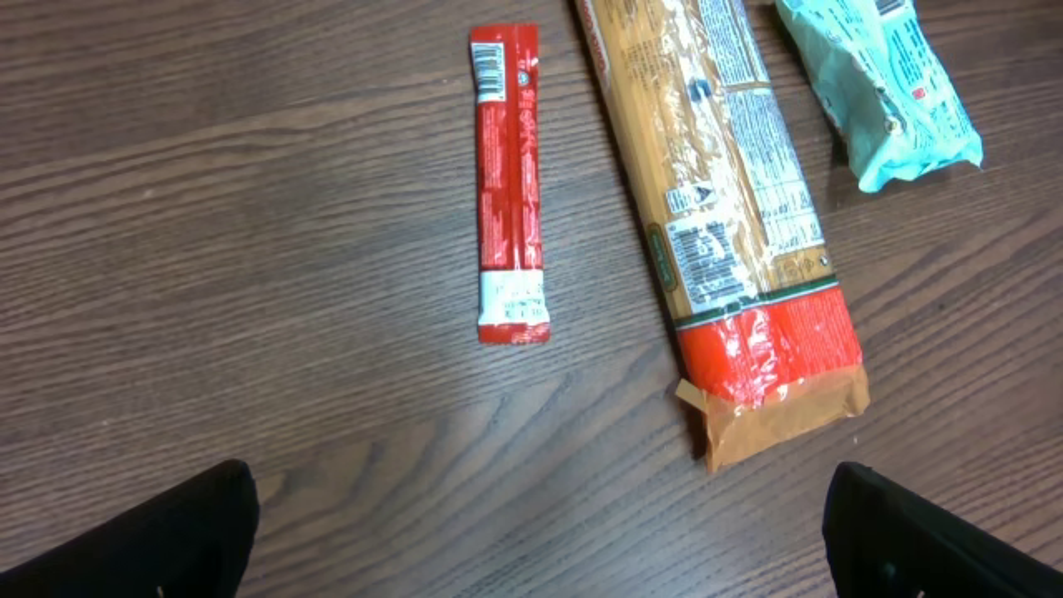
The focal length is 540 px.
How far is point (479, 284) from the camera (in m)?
0.256
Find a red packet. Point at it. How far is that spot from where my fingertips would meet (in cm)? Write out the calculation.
Where the fingertips would meet: pixel (527, 491), depth ≈ 9.5 cm
Red packet: pixel (515, 318), depth ≈ 25.0 cm
Ahead = object depth − fingertip depth = 25.0 − 9.5 = 15.5 cm
Right of the fingertips ≈ -0.7 cm
Down from the fingertips ≈ -2.6 cm
Total distance = √(ahead² + right² + down²) = √(15.5² + (-0.7)² + (-2.6)²) = 15.7 cm
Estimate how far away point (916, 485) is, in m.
0.279
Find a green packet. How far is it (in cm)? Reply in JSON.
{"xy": [876, 72], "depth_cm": 26.7}
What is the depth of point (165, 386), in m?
0.230
